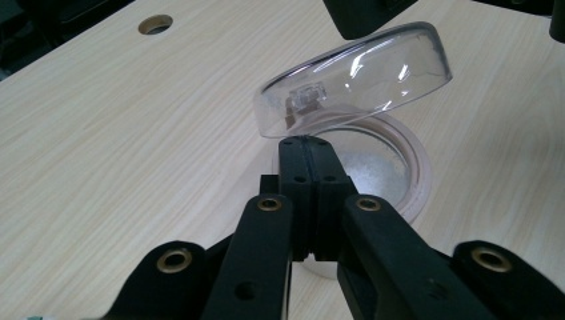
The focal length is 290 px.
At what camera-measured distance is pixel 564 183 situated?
0.754ft

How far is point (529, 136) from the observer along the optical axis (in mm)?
256

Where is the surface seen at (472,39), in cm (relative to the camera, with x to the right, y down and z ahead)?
(22.2, -14.1, 33.5)

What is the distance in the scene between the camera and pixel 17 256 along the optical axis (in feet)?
0.76

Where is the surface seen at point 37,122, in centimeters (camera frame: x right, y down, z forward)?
(-27.0, -4.2, 31.7)

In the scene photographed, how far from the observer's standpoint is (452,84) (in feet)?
0.98

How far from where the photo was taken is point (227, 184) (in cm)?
25.3

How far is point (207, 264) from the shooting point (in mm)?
61

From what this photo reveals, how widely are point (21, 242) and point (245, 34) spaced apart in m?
0.32

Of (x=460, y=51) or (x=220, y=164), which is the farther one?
(x=460, y=51)

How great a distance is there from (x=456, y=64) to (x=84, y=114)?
41.2 centimetres

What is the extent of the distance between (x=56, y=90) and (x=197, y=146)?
212 mm

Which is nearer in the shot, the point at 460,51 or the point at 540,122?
the point at 540,122

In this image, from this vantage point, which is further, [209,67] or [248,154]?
[209,67]

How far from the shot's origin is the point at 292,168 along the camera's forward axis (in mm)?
94

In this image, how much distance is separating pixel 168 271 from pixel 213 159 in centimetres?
21.8

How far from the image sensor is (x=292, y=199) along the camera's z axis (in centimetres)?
8.6
